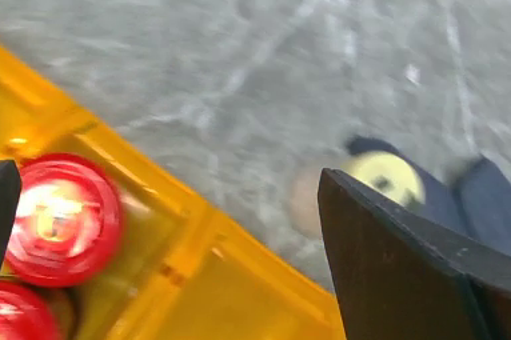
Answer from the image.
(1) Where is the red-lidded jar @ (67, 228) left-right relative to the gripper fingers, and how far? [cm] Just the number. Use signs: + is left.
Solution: 5.4
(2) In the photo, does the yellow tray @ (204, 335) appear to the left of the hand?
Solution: No
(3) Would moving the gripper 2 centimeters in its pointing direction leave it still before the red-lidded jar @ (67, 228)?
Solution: Yes
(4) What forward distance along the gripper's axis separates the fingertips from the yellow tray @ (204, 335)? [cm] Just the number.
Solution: 3.8
